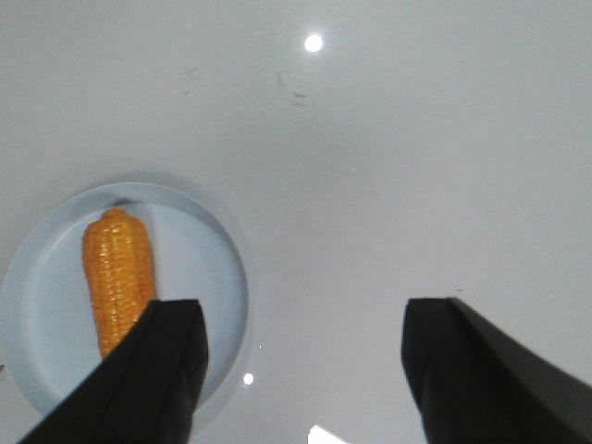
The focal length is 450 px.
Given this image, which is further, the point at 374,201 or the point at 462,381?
the point at 374,201

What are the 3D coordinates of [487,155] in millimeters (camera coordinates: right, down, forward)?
(152, -43, 357)

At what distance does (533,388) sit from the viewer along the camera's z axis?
0.074m

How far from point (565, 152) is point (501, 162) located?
0.050m

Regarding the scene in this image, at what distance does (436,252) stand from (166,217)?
20.9cm

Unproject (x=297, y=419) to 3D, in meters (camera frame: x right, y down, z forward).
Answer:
(0.003, 0.152, 0.334)

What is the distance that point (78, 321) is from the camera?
0.340 metres

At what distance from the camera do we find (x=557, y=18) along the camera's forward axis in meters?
0.370

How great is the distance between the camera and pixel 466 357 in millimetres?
89

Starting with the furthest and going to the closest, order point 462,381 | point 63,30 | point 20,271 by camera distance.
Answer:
point 63,30 > point 20,271 > point 462,381

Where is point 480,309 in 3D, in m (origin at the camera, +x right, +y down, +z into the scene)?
(0.140, 0.073, 0.343)

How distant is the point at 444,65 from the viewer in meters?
0.366

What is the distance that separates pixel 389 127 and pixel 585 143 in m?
0.152

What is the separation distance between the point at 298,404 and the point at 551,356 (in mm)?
190

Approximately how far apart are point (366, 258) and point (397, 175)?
69mm

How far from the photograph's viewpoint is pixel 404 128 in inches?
14.18

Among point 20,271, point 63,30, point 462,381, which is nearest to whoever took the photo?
point 462,381

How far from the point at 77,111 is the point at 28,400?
0.217 m

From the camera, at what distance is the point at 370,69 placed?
36.6 cm

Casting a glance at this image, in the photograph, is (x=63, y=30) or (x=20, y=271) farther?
(x=63, y=30)

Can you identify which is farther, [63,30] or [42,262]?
[63,30]

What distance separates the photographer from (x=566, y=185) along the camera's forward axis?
35.4 cm

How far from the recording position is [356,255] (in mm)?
348
